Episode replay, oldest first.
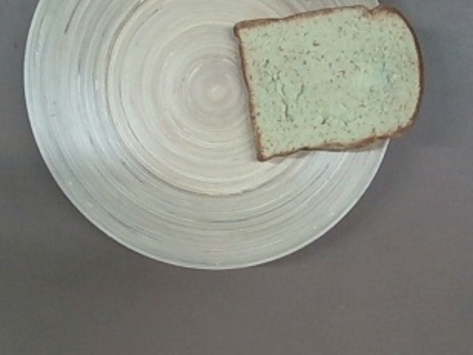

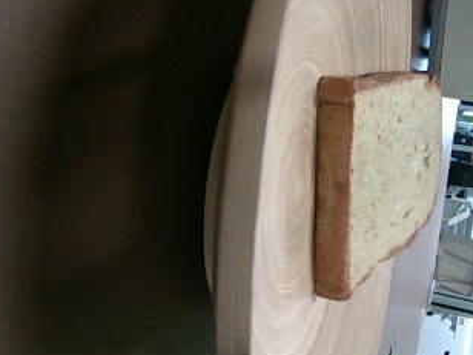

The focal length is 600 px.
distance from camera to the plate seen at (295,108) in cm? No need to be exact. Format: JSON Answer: {"estimate_cm": 23}
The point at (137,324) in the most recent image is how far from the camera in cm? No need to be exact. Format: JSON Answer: {"estimate_cm": 20}
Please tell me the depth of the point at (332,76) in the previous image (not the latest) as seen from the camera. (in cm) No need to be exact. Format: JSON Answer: {"estimate_cm": 47}
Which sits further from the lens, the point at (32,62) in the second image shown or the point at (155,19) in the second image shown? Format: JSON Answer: {"estimate": "point at (155,19) in the second image shown"}
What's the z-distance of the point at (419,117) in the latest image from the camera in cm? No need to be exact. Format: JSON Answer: {"estimate_cm": 32}
